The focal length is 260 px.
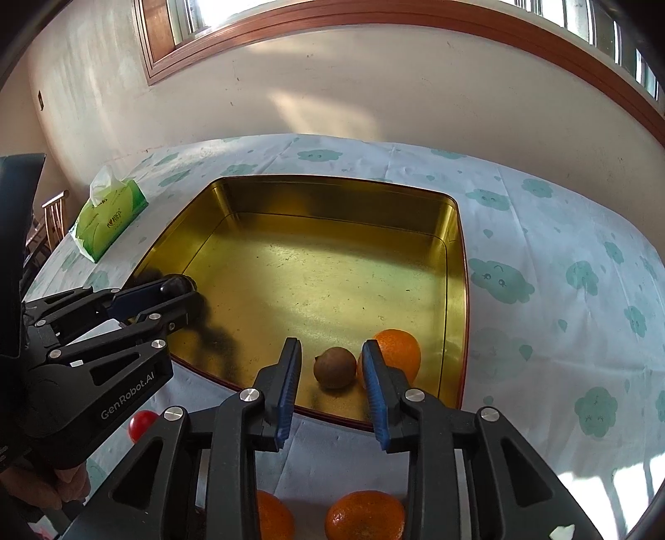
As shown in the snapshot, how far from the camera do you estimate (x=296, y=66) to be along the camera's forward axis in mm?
390

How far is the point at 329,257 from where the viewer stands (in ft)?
0.713

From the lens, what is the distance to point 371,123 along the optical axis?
1.476 ft

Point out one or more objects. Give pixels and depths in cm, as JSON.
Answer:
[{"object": "gold metal tray", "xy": [333, 199], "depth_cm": 22.5}]

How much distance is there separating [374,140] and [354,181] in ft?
1.171

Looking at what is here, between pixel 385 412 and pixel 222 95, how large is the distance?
725 mm

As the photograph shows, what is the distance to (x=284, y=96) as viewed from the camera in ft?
1.501

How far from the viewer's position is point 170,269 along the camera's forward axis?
20.4cm

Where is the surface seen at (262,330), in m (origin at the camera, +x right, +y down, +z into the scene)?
(-0.049, 0.035, 0.180)

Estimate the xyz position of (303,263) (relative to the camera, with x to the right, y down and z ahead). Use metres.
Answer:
(-0.023, -0.016, 0.216)

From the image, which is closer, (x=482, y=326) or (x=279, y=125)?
(x=482, y=326)

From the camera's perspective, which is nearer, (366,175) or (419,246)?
(419,246)

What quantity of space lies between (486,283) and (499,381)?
3.33 inches

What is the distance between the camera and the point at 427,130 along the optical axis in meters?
0.413

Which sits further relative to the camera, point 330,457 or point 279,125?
point 279,125

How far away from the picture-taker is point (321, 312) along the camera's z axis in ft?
0.606

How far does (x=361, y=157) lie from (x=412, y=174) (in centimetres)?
8.1

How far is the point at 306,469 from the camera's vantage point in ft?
0.391
